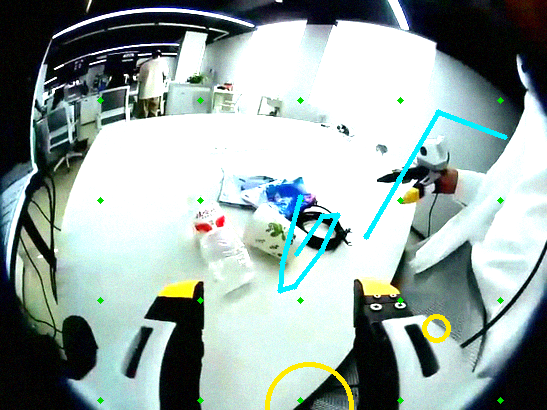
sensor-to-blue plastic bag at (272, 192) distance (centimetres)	35
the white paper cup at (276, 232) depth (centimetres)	25
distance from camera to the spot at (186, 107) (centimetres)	128
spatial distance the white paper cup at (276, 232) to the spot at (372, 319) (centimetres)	19
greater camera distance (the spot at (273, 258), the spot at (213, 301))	spot at (273, 258)
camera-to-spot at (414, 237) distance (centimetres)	201
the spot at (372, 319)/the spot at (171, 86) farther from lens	spot at (171, 86)
